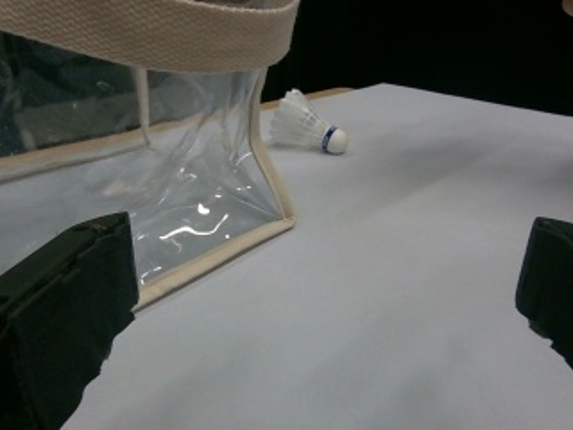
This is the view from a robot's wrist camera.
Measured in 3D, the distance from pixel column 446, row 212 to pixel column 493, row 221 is 3.4 cm.
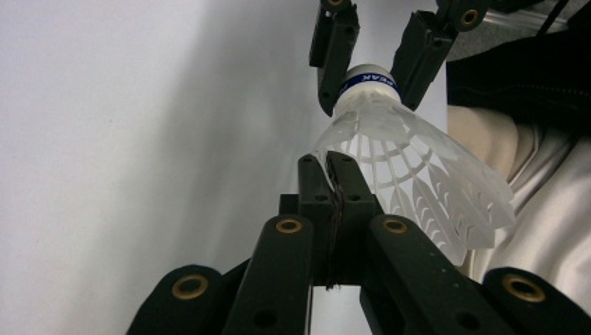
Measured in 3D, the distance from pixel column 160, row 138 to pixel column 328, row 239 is 14.4 cm.
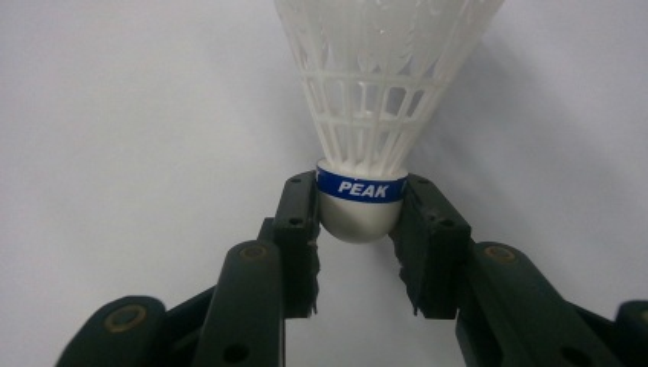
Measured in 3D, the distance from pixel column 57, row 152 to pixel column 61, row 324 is 8.2 cm.
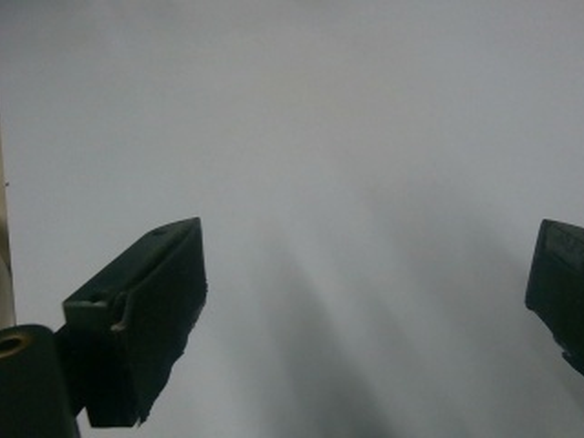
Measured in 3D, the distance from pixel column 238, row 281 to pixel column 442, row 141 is 11.7 cm.
